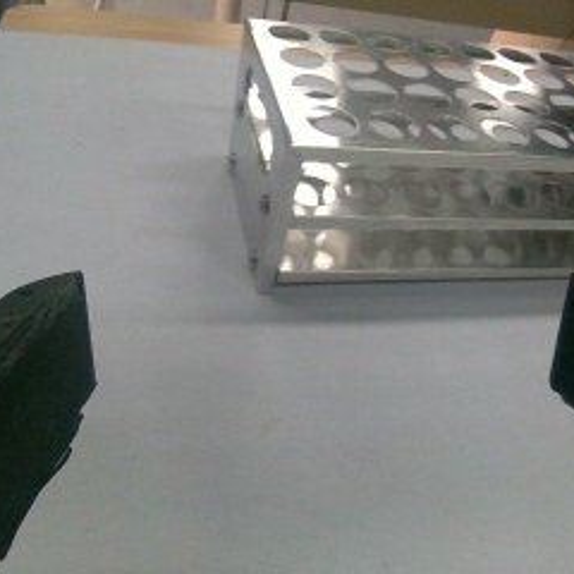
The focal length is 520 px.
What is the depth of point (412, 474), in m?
0.18
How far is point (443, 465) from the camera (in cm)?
18.1
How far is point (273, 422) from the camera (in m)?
0.18
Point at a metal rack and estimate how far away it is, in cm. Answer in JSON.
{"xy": [501, 154], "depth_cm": 18.6}
